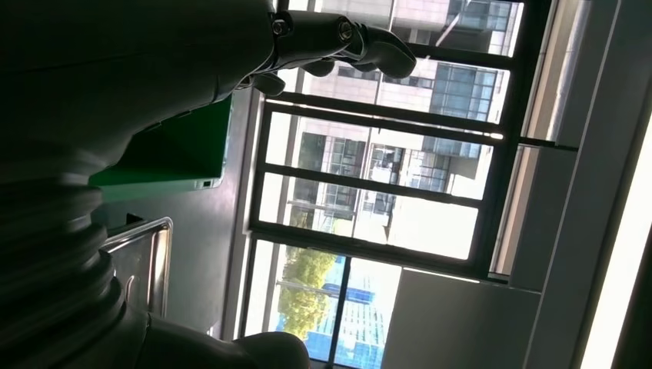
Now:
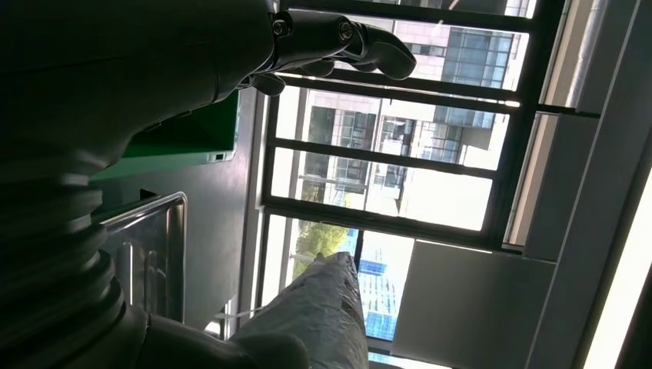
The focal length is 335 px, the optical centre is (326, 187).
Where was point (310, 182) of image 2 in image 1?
[299, 208]
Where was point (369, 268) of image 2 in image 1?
[357, 296]
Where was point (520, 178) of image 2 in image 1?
[505, 208]
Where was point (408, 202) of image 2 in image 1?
[396, 230]
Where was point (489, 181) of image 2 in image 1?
[475, 211]
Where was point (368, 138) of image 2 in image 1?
[358, 165]
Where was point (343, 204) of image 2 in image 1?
[331, 230]
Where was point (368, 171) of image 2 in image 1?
[357, 197]
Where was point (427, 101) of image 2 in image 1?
[415, 132]
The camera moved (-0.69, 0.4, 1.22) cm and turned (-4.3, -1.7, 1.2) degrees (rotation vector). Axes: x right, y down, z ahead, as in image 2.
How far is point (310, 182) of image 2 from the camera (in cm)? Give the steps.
Same point in image 1: (299, 208)
Lens distortion: small
Without the rotation = (299, 208) rotated by (4.3, 1.7, -1.2) degrees = (309, 183)
Disparity in x = 309 − 310 = -1 px, too small to triangulate
Depth by eye ≈ 208.8 cm
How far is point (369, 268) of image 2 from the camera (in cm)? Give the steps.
Same point in image 1: (357, 296)
Lens distortion: small
Without the rotation = (357, 296) rotated by (4.3, 1.7, -1.2) degrees = (368, 268)
Disparity in x = 368 − 369 = -1 px, too small to triangulate
Depth by eye ≈ 223.4 cm
